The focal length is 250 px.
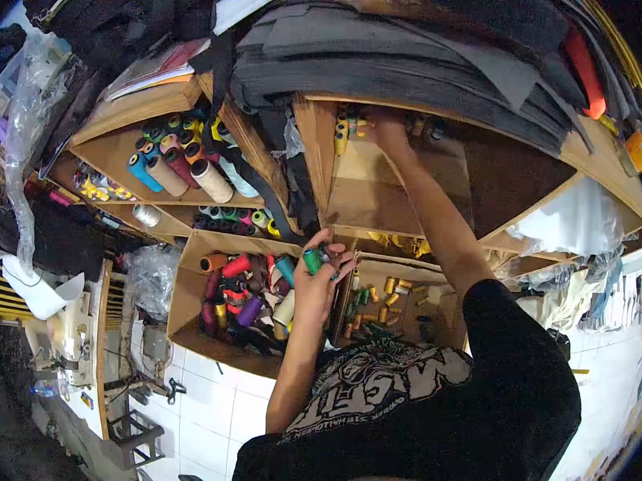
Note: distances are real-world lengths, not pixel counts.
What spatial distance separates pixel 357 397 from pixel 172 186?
0.510 metres

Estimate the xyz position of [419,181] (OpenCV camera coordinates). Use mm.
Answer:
(167, -100, 385)

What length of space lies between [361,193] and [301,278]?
8.71 inches

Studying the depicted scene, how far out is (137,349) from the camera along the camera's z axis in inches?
50.76

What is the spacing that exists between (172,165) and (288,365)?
1.411 feet

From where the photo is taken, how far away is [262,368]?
1.990 feet

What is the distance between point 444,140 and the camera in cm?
52.0

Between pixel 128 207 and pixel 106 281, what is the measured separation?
1.123ft

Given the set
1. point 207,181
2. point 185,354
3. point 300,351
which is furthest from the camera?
point 185,354

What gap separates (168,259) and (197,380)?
0.872 meters

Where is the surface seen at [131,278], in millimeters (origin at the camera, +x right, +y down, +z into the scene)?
(-1033, 202, 1045)

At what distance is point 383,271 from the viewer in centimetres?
89.4

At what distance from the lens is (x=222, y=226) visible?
0.692 m

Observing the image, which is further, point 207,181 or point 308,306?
point 207,181

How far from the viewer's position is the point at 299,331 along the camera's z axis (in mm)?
352

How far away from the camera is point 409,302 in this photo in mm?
862

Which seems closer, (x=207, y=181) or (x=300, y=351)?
(x=300, y=351)

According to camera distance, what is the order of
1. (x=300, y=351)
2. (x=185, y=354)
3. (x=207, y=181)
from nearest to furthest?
(x=300, y=351) → (x=207, y=181) → (x=185, y=354)

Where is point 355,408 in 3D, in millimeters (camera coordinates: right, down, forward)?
(40, 183, 222)

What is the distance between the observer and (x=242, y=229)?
0.693 metres

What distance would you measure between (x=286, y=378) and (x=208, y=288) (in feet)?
1.872

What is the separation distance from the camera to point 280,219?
0.439 metres

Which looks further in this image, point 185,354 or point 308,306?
point 185,354
